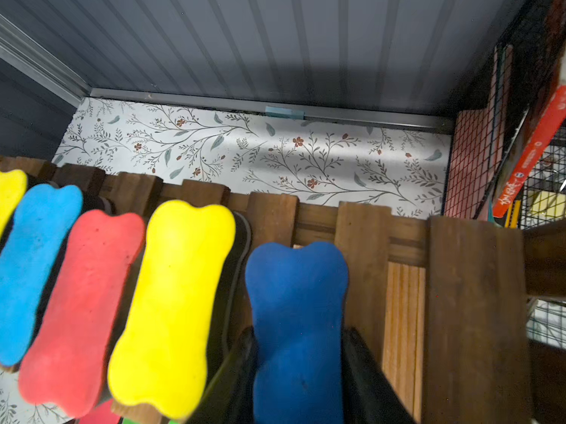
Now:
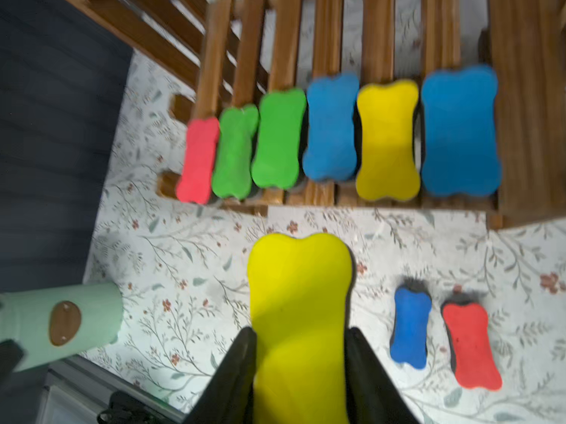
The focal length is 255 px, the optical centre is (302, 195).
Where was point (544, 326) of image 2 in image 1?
out of view
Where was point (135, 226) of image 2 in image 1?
hidden
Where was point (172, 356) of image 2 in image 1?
out of view
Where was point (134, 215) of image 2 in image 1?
hidden
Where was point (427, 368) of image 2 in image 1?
out of view
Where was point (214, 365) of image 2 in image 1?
out of view
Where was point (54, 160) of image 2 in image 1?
out of view
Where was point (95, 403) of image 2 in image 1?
out of view
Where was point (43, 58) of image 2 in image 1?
out of view
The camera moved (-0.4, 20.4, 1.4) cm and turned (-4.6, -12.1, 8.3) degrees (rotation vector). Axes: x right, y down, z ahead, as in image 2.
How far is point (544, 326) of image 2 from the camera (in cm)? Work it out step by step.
Match in image 1: out of view, so can't triangulate
Depth by eye: about 24.7 cm
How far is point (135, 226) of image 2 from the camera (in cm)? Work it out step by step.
Match in image 1: hidden, so can't triangulate
Depth by eye: about 50.8 cm
